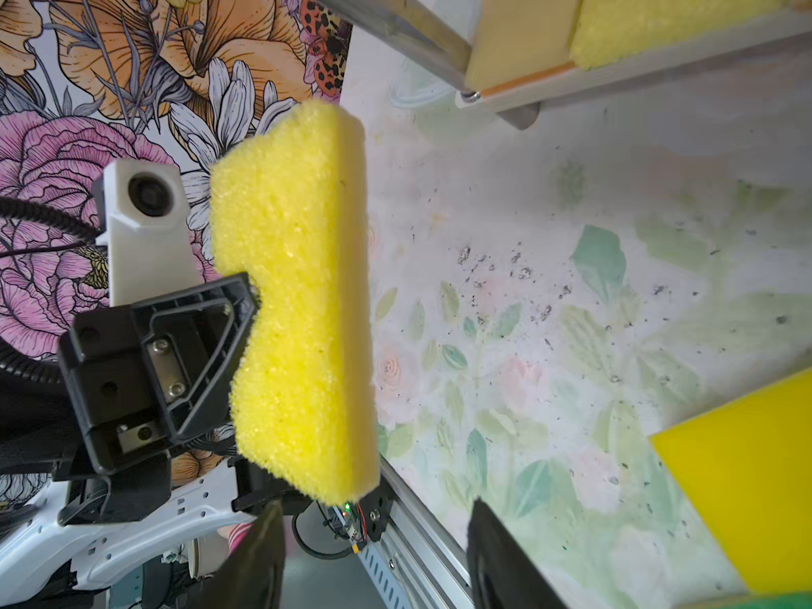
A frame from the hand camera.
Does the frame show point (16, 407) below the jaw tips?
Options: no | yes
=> no
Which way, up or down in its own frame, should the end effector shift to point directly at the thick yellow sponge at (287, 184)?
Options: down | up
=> up
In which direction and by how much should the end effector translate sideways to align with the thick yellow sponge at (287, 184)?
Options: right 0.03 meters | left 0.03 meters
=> left 0.03 meters
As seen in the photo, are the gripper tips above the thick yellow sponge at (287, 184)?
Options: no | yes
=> no
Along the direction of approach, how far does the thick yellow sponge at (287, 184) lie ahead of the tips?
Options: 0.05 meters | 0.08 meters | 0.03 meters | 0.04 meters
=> 0.05 meters
